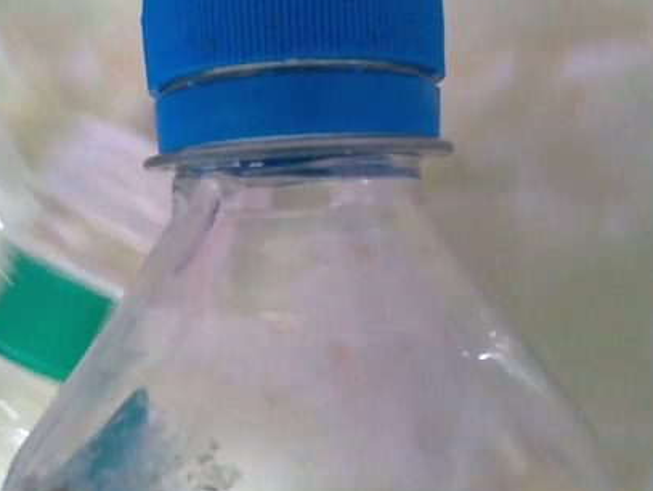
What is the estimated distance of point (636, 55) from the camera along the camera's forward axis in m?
0.141

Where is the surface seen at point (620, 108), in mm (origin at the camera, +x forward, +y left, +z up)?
(141, -65, 30)

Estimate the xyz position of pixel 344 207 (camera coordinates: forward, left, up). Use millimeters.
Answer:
(80, -2, 5)

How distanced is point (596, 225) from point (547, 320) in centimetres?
2.3

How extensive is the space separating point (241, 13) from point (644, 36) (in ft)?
0.358

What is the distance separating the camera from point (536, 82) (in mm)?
144

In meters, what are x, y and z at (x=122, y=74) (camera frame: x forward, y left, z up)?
(0.158, 0.052, 0.044)

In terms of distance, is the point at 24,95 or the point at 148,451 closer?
the point at 148,451

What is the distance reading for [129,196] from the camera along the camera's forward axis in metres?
0.155

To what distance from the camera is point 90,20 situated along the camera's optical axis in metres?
0.160

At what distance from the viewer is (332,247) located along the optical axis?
0.254ft

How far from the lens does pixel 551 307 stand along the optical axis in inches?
5.55

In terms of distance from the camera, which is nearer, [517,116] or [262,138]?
[262,138]

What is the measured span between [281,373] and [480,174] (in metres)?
0.092

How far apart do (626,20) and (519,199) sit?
47 millimetres

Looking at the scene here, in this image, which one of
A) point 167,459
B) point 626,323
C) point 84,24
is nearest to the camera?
point 167,459

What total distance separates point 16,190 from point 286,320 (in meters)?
0.120

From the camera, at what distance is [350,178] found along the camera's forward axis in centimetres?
8.0

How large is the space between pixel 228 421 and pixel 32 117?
129 mm

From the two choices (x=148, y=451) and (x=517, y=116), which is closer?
(x=148, y=451)

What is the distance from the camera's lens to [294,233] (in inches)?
3.07

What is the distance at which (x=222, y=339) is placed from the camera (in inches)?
2.76

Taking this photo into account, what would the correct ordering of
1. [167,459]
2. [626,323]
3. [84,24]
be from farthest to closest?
1. [84,24]
2. [626,323]
3. [167,459]
